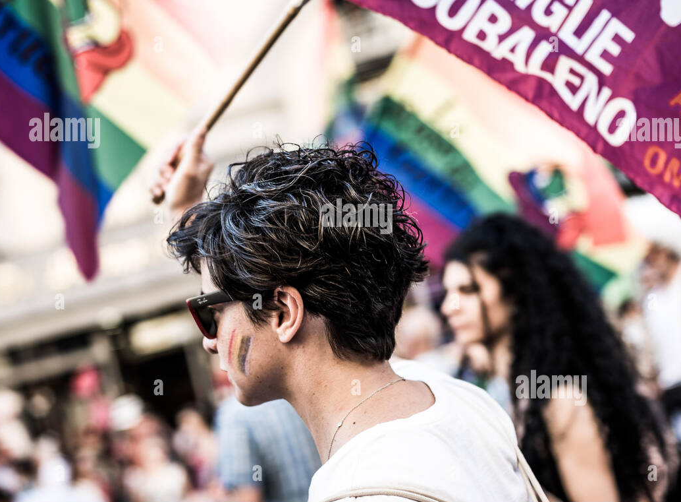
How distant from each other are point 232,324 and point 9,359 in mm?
13630

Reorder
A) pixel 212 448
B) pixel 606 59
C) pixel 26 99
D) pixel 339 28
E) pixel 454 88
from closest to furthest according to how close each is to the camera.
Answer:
pixel 606 59
pixel 26 99
pixel 454 88
pixel 212 448
pixel 339 28

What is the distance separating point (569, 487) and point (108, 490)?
5.46m

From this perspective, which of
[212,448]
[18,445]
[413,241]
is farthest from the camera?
[18,445]

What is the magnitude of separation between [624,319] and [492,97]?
2196 millimetres

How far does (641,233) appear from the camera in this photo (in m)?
5.70

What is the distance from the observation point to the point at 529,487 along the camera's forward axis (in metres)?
1.72

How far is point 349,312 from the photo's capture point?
1.69 metres

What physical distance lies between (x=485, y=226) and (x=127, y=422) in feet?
19.1

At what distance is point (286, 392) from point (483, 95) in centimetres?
376

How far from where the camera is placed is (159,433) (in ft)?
25.3

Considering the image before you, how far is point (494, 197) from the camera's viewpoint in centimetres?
491

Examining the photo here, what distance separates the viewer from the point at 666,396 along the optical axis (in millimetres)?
4384

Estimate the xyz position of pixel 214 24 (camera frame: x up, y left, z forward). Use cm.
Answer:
(107, 60, 371)

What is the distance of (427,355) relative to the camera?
5379 mm

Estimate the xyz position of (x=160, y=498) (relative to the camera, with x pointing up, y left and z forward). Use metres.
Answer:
(-2.06, 1.50, 6.55)

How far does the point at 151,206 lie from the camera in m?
12.9

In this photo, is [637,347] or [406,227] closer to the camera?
[406,227]

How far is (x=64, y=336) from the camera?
45.5 ft

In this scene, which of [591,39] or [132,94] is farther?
[132,94]

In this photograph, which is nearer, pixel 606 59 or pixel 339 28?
pixel 606 59

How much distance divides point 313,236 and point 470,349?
6.90ft

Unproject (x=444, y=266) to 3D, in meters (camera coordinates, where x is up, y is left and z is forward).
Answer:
(-0.07, -0.48, 3.57)
